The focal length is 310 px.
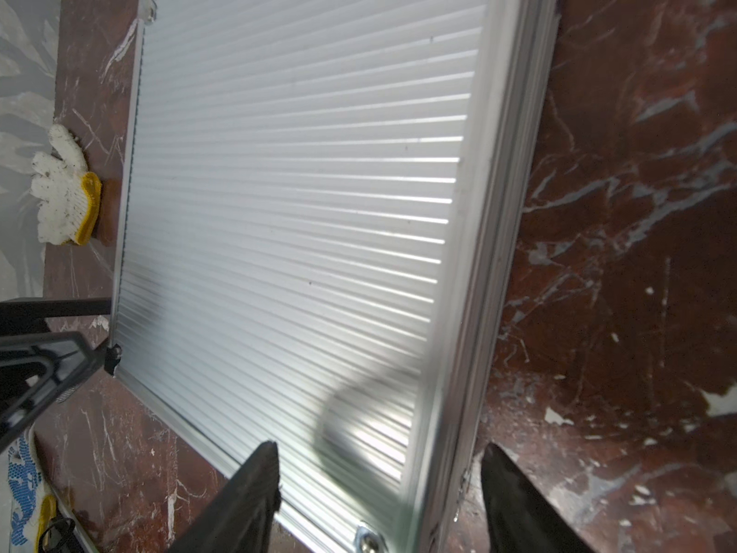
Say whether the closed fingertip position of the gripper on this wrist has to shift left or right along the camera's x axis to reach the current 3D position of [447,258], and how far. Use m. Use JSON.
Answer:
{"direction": "right", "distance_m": 0.018}

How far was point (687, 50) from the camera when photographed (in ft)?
0.337

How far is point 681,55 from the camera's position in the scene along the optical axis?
10.3 cm

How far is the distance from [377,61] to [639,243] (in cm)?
10.8

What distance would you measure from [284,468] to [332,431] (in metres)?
0.028

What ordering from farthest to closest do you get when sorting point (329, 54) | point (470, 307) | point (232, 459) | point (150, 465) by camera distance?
point (150, 465) > point (232, 459) > point (329, 54) > point (470, 307)

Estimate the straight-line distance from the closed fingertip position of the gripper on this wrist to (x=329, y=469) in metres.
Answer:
0.019

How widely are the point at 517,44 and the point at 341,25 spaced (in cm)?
5.9

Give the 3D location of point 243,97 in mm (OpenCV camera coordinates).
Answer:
(-51, -68, 129)

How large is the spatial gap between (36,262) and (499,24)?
729 millimetres

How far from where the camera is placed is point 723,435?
0.096m

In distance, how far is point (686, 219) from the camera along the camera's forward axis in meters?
0.102

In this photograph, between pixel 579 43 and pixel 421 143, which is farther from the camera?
pixel 579 43

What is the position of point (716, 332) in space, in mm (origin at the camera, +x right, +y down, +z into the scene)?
(113, 17, 98)

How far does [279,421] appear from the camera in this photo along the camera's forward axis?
114mm

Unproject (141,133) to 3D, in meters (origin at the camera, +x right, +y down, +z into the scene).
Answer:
(-0.128, -0.075, 0.178)

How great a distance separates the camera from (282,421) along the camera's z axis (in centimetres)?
11.3

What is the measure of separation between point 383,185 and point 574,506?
133 mm

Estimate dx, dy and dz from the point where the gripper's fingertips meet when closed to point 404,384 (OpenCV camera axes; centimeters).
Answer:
(0.8, -2.3, -0.7)

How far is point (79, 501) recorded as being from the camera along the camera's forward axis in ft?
1.262

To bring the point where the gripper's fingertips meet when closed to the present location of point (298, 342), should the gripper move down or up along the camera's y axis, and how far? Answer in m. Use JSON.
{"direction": "up", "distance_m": 0.030}

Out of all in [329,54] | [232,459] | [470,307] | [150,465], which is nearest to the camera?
[470,307]

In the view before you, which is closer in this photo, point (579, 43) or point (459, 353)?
point (459, 353)

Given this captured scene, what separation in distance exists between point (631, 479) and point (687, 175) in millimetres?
100

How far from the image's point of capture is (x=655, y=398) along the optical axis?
0.345 feet

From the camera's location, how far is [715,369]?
0.098 m
